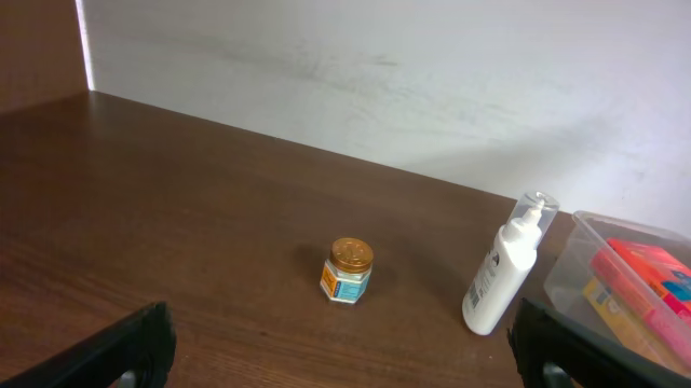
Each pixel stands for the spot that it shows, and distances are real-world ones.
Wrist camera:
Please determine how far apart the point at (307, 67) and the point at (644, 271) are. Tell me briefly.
~52.2 cm
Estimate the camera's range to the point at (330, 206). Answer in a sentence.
It's about 47.8 cm away.
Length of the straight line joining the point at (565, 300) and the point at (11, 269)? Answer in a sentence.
They're about 52.7 cm apart.
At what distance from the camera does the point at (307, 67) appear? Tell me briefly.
Estimated at 58.4 cm.
